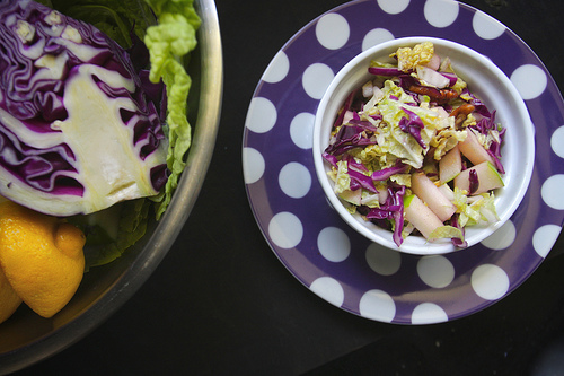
End to end, the shredded purple cabbage at (391, 211) spans about 3.5 centimetres.
The straight-line distance between the apple slice at (483, 176) and the salad in bowl at (422, 146) is 4.7 centimetres.
The width of the apple slice at (483, 176) is 1.7 centimetres.
